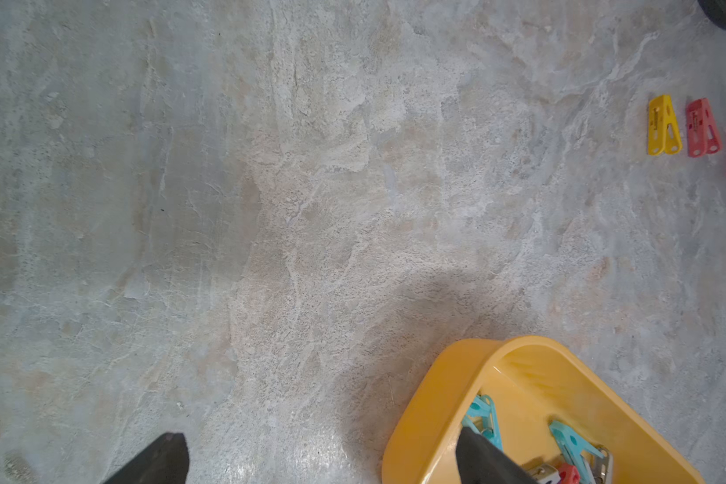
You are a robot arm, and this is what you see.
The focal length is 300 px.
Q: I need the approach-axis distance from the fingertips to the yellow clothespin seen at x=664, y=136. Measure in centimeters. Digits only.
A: 26.4
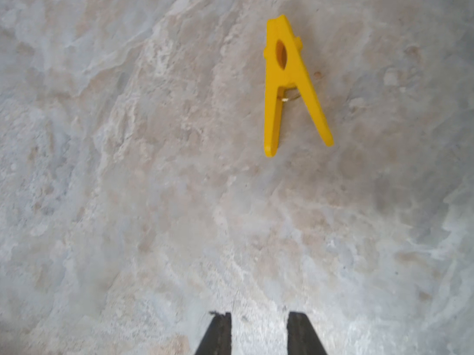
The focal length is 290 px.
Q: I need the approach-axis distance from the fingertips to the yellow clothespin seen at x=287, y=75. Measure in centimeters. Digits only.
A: 6.4
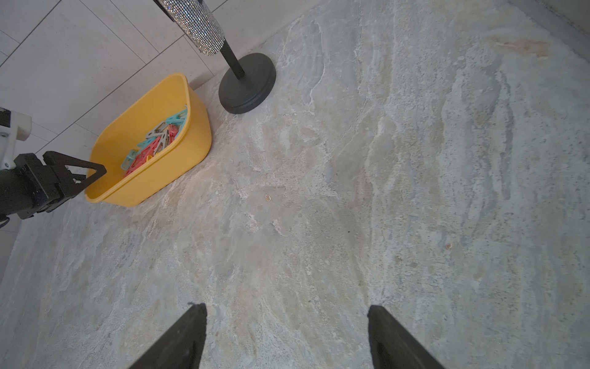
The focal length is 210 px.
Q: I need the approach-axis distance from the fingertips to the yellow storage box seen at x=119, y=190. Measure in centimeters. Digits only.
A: 25.0
